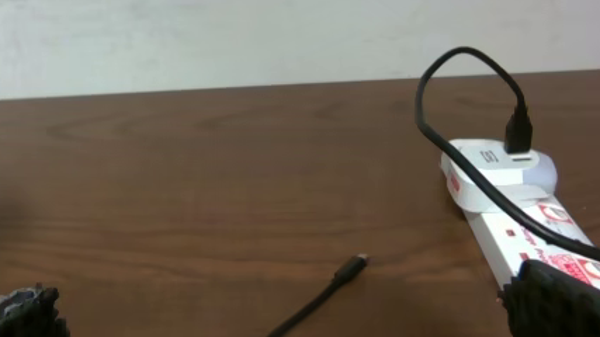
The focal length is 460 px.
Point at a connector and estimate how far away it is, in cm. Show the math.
Pixel: (519, 129)
Endpoints: (518, 107), (518, 152)
Span in the image = 152 - 107 = 45 px
Physical span ~ 3.2 cm
Depth = focal length * physical span / span in the image = 460 * 3.2 / 45 = 32.7 cm
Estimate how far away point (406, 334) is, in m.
0.273
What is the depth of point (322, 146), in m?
0.465
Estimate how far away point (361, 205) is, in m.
0.380
